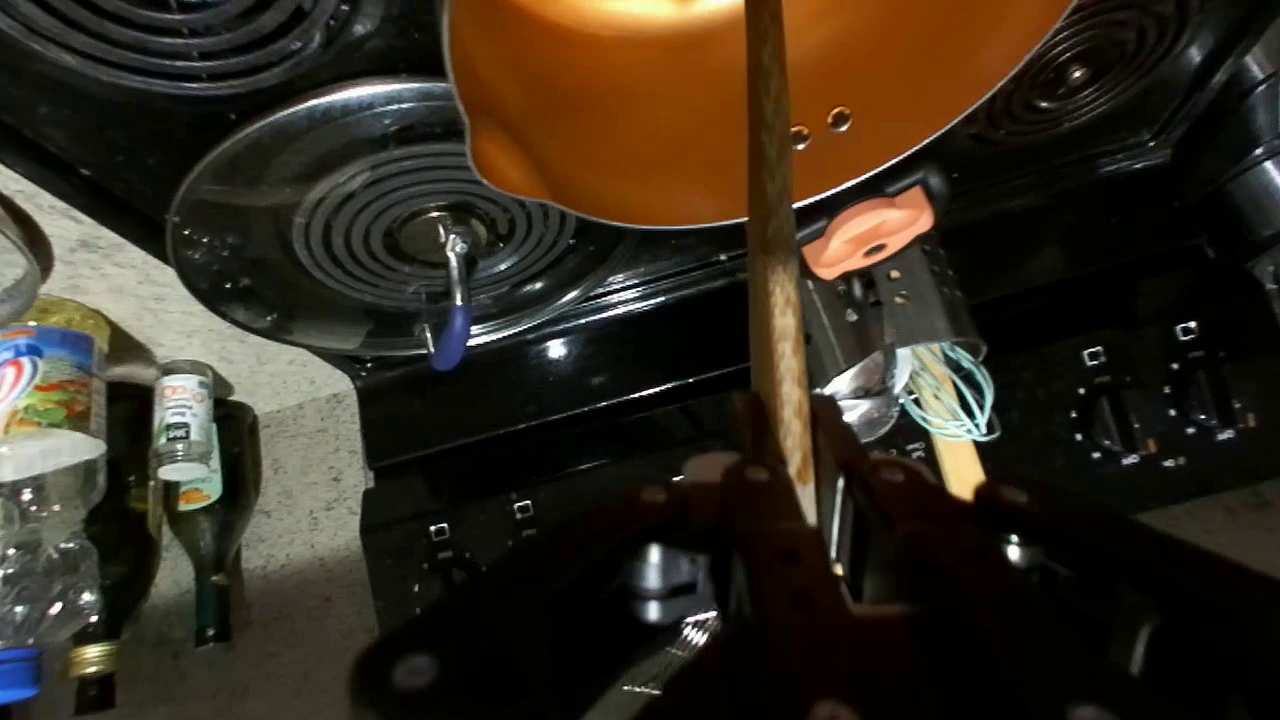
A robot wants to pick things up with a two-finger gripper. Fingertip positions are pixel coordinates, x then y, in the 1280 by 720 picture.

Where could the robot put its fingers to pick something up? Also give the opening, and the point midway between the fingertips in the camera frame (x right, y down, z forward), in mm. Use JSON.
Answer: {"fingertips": [[420, 299], [479, 301]], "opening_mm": 38, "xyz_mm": [-126, -39, 472]}

